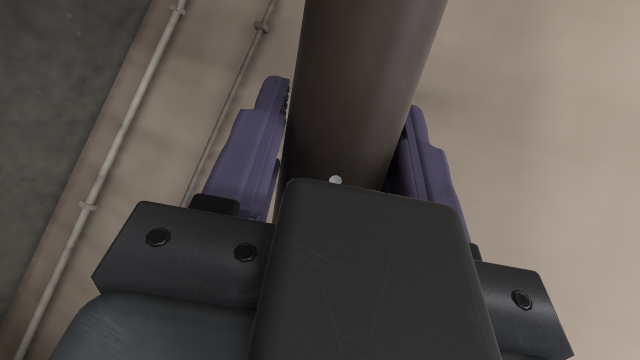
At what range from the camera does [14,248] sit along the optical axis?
119.0 cm

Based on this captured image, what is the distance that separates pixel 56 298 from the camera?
46.35 inches

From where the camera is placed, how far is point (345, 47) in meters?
0.10

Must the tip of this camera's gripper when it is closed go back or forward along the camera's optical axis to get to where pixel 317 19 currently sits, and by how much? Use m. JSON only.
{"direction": "back", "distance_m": 0.057}

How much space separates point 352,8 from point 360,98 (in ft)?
0.08

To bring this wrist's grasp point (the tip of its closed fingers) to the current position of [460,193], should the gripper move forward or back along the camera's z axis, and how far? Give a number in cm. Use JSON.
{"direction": "forward", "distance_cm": 67.0}

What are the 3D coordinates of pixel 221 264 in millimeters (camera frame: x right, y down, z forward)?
(-20, 17, 66)

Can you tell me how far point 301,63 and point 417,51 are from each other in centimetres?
3.6

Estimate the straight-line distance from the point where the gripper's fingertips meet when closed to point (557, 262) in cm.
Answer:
80.2

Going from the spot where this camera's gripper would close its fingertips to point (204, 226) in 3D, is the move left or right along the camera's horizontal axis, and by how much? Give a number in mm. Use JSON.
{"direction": "left", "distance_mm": 34}

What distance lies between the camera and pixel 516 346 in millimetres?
66

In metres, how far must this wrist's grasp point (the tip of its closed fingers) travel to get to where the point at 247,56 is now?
1.03

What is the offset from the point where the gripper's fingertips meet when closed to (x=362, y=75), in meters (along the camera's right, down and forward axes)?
(0.004, -0.001, -0.057)

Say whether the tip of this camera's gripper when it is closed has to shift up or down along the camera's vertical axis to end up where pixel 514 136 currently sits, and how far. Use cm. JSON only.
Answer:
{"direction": "up", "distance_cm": 7.6}

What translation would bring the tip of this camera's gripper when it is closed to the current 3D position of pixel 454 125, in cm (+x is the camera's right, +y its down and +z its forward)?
(33.8, -11.1, 70.6)

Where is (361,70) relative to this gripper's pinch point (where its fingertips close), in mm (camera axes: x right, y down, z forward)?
(3, -3, -57)

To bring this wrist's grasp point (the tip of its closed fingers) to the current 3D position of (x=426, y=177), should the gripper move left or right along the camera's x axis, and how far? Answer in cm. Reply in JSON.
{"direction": "right", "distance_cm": 2.7}

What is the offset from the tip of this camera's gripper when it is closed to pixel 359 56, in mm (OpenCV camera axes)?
(2, -6, -60)

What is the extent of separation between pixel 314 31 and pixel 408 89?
34 mm

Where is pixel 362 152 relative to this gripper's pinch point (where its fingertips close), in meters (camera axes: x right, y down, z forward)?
(0.006, 0.020, -0.042)
